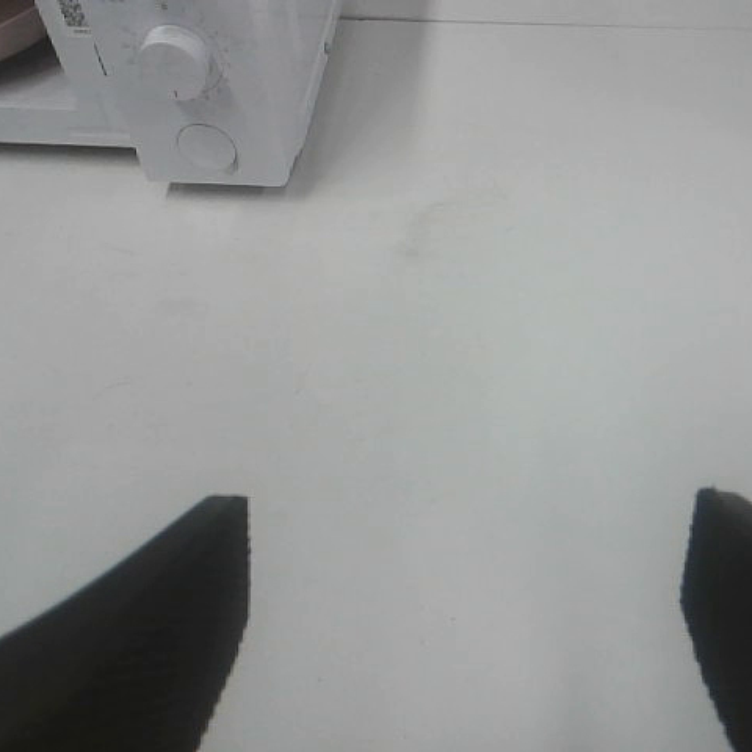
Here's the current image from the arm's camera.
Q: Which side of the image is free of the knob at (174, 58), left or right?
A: Right
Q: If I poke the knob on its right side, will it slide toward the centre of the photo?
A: No
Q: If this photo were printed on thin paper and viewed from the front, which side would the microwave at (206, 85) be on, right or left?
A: Left
